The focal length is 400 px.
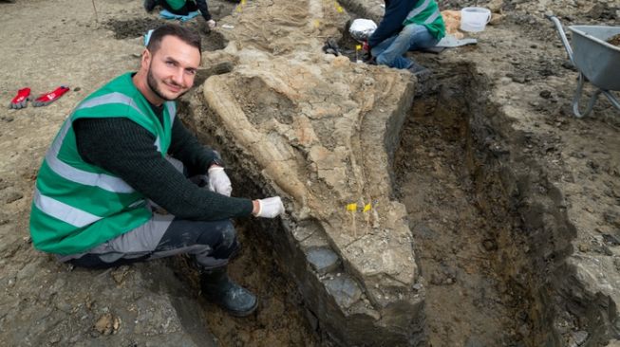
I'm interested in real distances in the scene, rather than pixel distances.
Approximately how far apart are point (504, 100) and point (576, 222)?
1.57 m

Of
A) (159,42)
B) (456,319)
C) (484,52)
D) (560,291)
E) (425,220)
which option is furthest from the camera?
(484,52)

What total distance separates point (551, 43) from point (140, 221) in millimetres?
5017

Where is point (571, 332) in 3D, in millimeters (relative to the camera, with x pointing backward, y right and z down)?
(-2172, 1416, 862)

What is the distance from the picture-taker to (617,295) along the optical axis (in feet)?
6.62

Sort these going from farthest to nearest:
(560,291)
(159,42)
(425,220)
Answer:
(425,220)
(560,291)
(159,42)

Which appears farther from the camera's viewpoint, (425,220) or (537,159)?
(425,220)

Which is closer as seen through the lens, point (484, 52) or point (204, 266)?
point (204, 266)

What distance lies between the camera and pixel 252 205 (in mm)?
2195

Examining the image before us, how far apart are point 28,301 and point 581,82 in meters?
4.12

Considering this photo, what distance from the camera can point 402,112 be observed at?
372cm

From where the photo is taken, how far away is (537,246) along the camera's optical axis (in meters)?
2.73

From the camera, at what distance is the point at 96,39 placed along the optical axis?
5879 millimetres

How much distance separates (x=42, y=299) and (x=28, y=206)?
0.99m

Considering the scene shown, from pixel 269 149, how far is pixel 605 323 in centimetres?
213

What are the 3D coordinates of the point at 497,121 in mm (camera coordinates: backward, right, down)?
(-3576, 1679, -462)

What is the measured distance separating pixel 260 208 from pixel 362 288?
2.34 ft

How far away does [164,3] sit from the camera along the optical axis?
663cm

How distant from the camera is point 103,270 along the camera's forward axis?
2.27 m

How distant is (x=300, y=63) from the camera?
151 inches

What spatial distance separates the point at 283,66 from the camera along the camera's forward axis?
378cm

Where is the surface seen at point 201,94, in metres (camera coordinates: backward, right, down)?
(-3.56, -0.96, -0.70)

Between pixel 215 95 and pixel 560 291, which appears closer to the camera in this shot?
pixel 560 291
